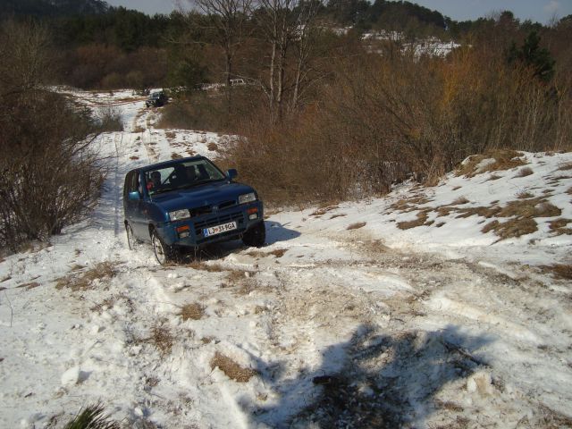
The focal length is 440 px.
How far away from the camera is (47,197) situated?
37.0 feet

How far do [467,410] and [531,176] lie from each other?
6119 millimetres

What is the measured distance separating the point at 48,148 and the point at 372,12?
154 ft

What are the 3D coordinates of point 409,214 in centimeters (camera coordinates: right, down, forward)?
(218, -1, 772)

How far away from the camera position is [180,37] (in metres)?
37.2

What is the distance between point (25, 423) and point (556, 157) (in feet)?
29.7

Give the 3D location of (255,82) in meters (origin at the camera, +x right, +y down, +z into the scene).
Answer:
(-1.62, -6.93, 23.08)

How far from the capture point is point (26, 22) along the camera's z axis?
88.5 feet

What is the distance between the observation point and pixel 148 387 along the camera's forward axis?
3.32 metres

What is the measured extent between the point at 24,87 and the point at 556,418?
44.8 ft

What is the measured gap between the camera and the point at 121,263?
25.5ft

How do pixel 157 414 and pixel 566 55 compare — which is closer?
pixel 157 414

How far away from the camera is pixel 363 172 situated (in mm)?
11773

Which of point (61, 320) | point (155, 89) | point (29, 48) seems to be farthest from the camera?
point (155, 89)

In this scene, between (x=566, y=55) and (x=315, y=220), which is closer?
(x=315, y=220)

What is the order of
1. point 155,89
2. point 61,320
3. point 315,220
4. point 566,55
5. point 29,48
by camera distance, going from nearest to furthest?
point 61,320 < point 315,220 < point 29,48 < point 566,55 < point 155,89

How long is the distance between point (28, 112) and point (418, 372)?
11556 millimetres

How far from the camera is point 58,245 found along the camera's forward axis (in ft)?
33.5

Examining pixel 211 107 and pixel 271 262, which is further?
pixel 211 107

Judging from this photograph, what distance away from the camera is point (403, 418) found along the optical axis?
2.71m

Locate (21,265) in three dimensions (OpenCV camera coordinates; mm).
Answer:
(-5218, 1012, 8648)

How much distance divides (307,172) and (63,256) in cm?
659

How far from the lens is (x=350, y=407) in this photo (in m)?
2.87
